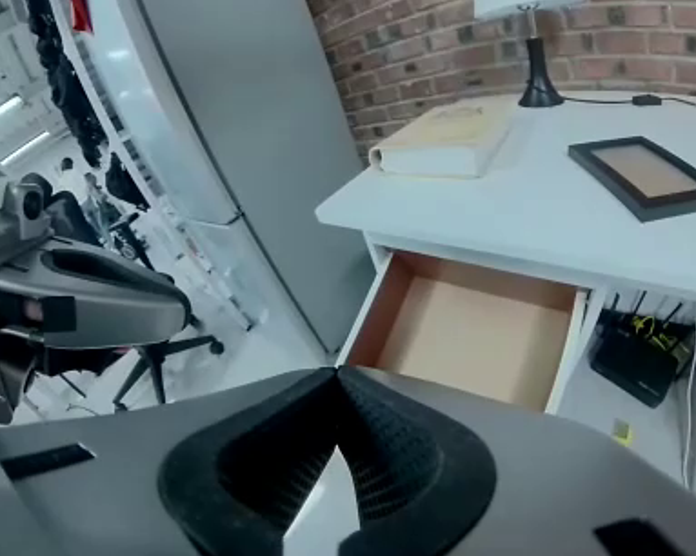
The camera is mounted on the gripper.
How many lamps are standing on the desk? Just one
The drawer at (478, 327) vs the spot at (542, 271): how much deeper into the scene is the first? Roughly 160 mm.
what's the gap in depth from the spot at (558, 400) to the spot at (338, 271) The spot at (338, 271) sits 719 mm further back.
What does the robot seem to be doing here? Opening or closing a desk drawer
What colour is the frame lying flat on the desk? The frame is black.
